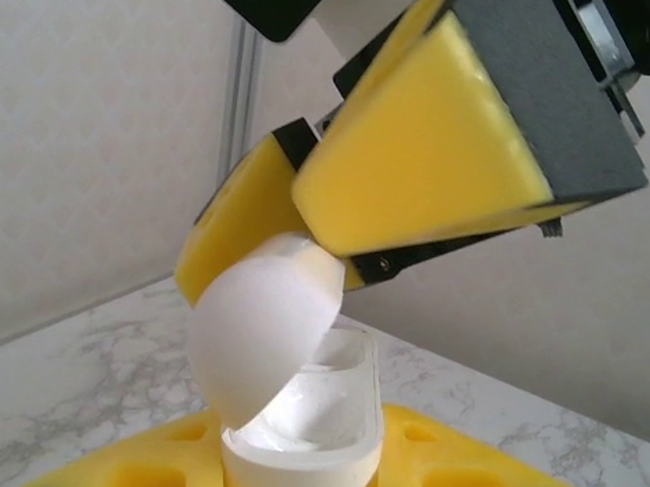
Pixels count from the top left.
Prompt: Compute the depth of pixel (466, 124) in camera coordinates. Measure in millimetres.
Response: 87

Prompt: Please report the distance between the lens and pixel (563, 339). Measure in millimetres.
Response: 720

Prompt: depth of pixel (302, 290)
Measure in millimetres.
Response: 70

